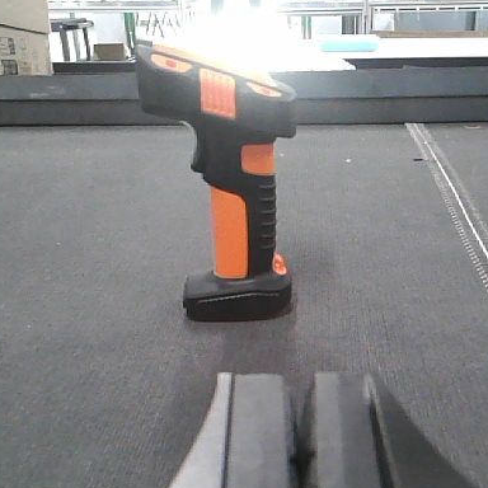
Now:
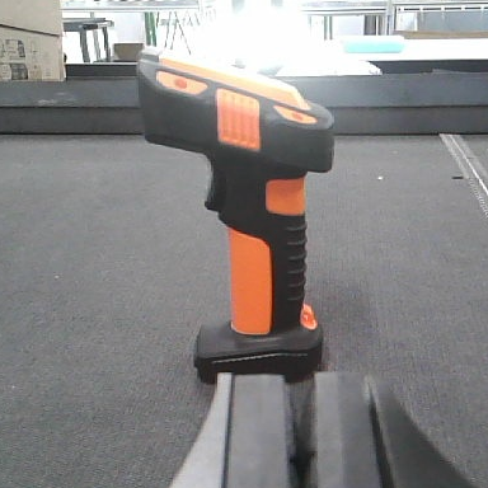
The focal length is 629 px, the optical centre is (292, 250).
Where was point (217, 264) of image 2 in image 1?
[201, 232]
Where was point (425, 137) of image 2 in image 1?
[391, 126]
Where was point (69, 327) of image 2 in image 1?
[72, 281]
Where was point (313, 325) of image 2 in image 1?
[283, 272]
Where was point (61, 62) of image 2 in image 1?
[48, 59]
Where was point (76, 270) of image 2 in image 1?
[75, 238]
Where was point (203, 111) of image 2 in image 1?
[189, 85]
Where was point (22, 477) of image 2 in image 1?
[43, 387]
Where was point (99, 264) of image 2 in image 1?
[95, 233]
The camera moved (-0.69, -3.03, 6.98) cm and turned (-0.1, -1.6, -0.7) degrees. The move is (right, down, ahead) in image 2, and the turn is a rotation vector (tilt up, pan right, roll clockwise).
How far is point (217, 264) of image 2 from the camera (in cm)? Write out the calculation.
Same point in image 1: (201, 232)
Lens distortion: small
Corrected for the turn = (201, 232) rotated by (0.1, 1.6, 0.7) degrees = (219, 230)
Disparity in y = 230 − 264 = -34 px
Pixels from centre = 230 − 250 = -20 px
Depth = (focal length × move down − pixels from centre × move ahead) ÷ disparity = (629 × (-3.03) − (-20) × 6.98) ÷ (-34) = (-1905.87 − (-139.6)) ÷ (-34) = -1766.27 ÷ (-34) = 51.9 cm
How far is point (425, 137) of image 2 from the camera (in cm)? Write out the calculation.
Same point in image 1: (391, 126)
Lens distortion: small
Corrected for the turn = (391, 126) rotated by (0.1, 1.6, 0.7) degrees = (411, 126)
Disparity in x = 411 − 425 = -14 px
Pixels from centre = 411 − 292 = 119 px
Depth = (focal length × move right − pixels from centre × move ahead) ÷ disparity = (629 × (-0.69) − 119 × 6.98) ÷ (-14) = (-434.01 − 830.62) ÷ (-14) = -1264.63 ÷ (-14) = 90.3 cm
